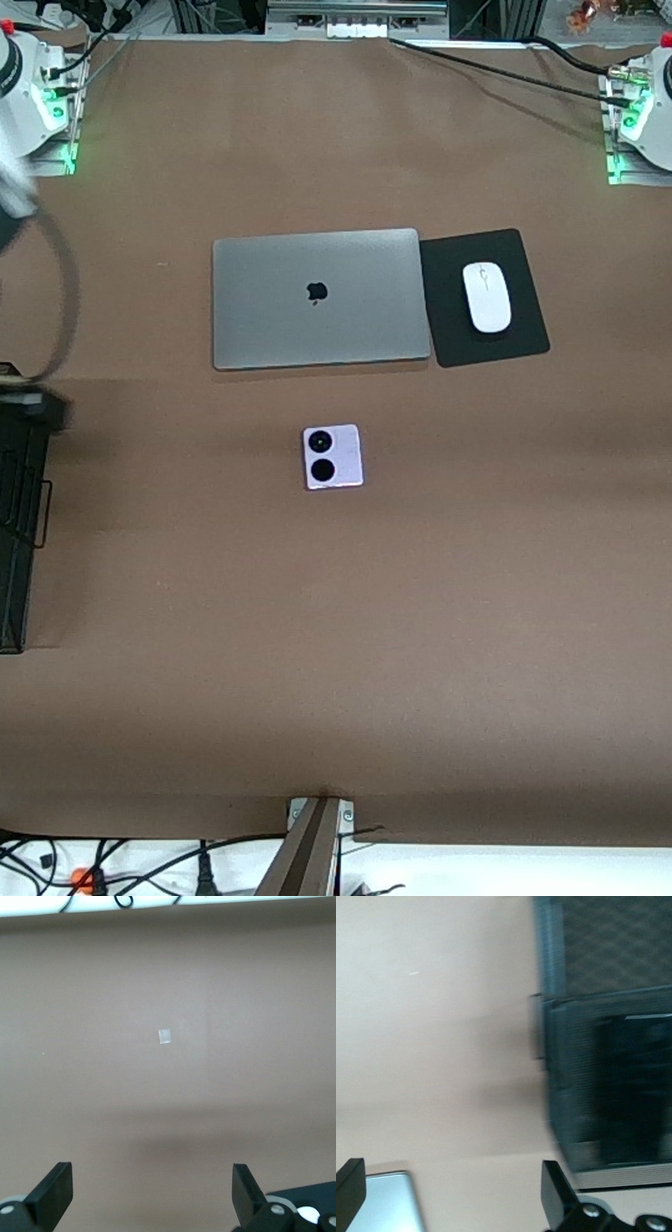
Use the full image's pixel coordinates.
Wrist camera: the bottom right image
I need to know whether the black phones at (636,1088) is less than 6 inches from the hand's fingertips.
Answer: no
